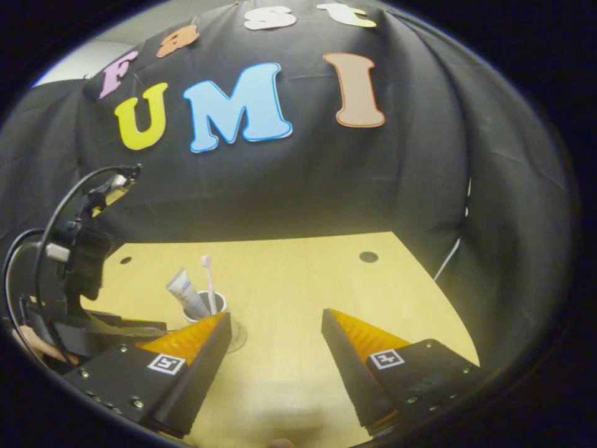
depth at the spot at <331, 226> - 646 mm
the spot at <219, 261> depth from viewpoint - 534 mm
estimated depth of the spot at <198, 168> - 591 mm
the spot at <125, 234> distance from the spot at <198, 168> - 555 mm
